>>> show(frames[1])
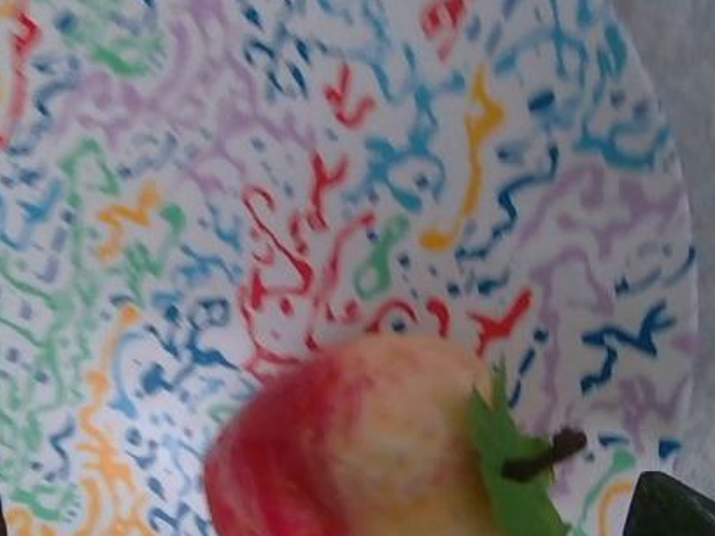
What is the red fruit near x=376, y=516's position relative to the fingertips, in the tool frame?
Right: 0.4 inches, down: 0.6 inches, forward: 0.6 inches.

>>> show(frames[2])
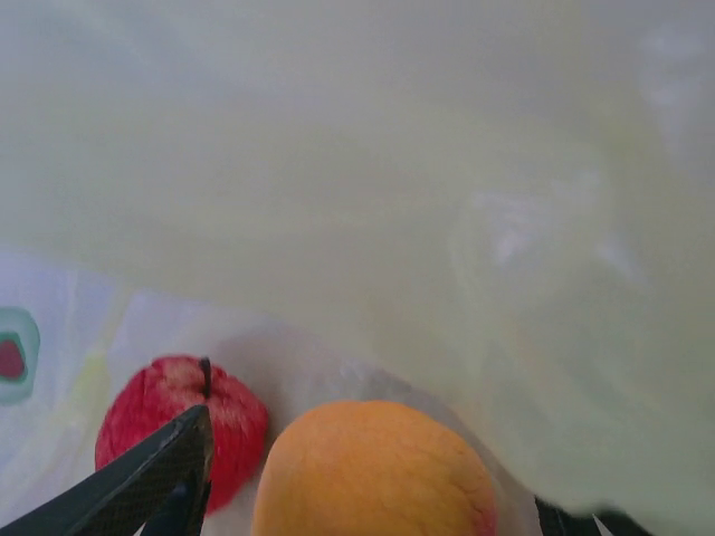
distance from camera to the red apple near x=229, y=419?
6.7 inches.

